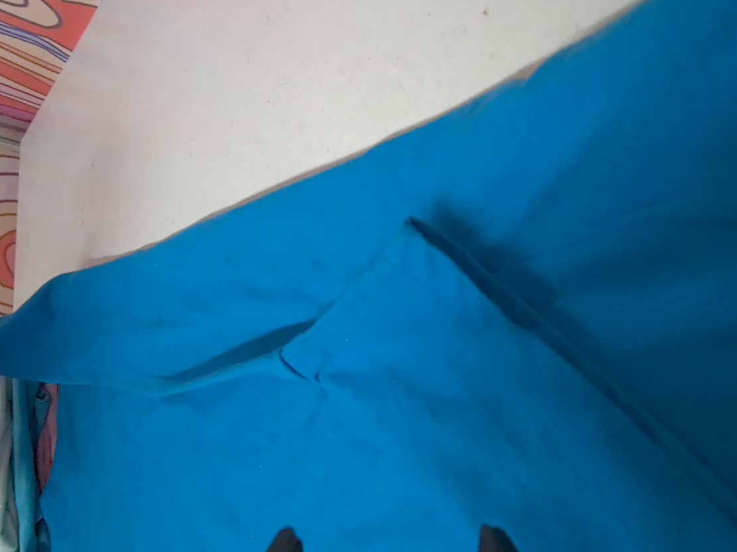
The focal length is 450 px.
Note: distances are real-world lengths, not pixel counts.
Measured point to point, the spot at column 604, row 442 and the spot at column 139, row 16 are 45.9 cm apart.
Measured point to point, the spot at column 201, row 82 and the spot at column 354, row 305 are 22.1 cm apart.
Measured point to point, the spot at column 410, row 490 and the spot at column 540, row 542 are 4.5 cm apart.
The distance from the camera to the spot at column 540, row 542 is 12.4 cm.
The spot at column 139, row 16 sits 40.1 cm from the camera.
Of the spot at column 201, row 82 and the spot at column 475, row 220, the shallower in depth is the spot at column 475, row 220.
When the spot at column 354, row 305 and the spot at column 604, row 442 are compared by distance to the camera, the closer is the spot at column 604, row 442.
